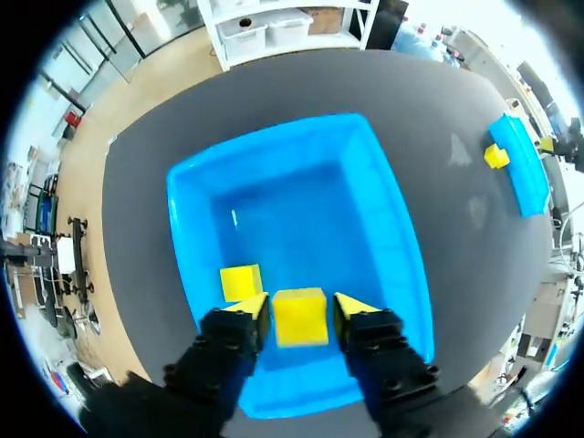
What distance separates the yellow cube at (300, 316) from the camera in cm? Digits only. 9.6
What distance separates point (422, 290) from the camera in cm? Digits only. 12.0
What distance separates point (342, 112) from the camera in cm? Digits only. 21.6
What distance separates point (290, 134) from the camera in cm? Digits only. 13.6
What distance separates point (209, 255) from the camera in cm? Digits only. 15.8
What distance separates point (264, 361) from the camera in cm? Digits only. 16.8
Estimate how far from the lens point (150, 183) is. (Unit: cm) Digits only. 19.8
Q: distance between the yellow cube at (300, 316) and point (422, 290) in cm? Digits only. 9.7
